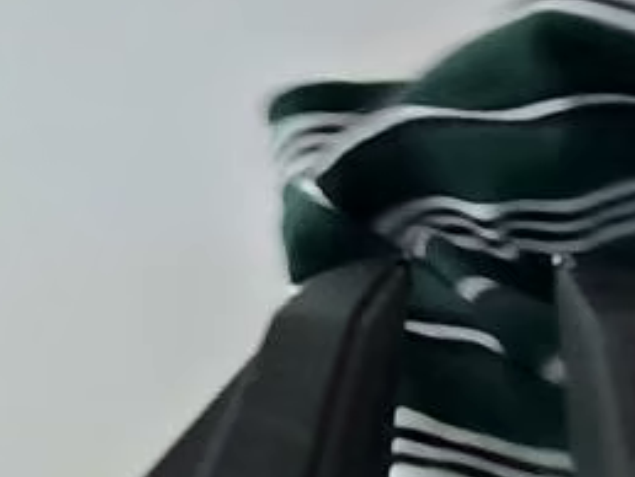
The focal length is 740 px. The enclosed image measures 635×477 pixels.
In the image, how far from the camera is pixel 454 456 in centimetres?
10.4

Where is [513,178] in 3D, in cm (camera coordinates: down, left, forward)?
(-1.0, -3.3, 12.2)

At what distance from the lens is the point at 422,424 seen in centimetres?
10.7

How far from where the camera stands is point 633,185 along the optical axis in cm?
12.7

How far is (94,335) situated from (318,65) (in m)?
0.065

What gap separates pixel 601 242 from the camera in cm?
12.4

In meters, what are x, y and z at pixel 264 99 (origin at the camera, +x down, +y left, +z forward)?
(-0.027, 0.010, 0.146)

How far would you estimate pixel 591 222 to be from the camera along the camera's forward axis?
4.89 inches

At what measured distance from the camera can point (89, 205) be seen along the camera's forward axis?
0.447ft

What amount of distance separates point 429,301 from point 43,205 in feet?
0.225

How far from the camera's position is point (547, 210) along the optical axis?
12.3 centimetres

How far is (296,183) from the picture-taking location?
0.409 feet

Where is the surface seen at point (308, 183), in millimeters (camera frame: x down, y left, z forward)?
(-9, 1, 123)

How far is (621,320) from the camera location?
71 millimetres

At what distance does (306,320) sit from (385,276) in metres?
0.012

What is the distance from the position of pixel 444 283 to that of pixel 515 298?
0.011m
